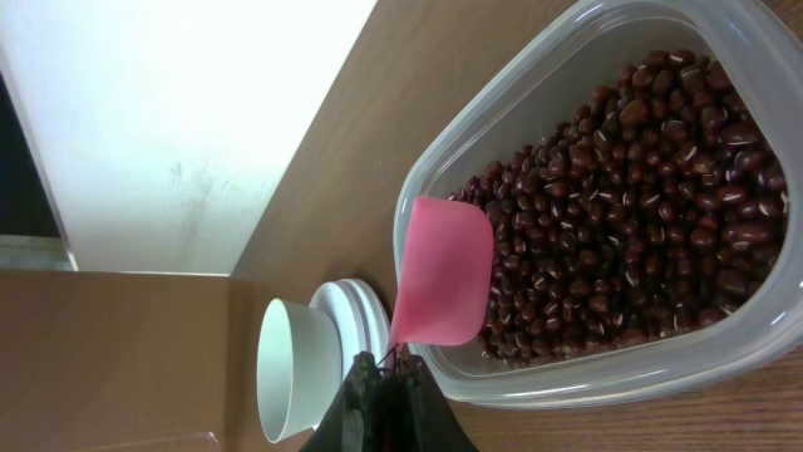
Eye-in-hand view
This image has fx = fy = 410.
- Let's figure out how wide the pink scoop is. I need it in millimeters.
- ~25 mm
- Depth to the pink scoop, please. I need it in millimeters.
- ~109 mm
